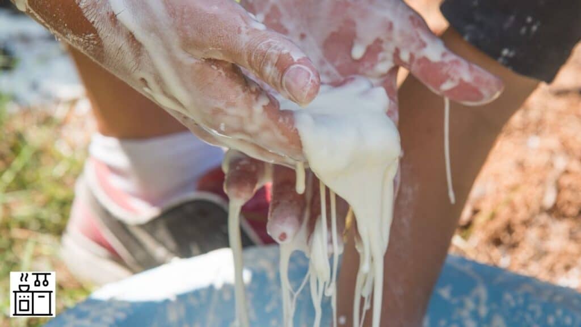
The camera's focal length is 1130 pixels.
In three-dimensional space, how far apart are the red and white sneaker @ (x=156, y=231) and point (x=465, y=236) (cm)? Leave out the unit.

30.2

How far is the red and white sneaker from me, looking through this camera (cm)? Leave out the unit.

99.4

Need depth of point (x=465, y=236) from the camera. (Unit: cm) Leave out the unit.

109.0

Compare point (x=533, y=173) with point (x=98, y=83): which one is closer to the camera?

point (x=98, y=83)

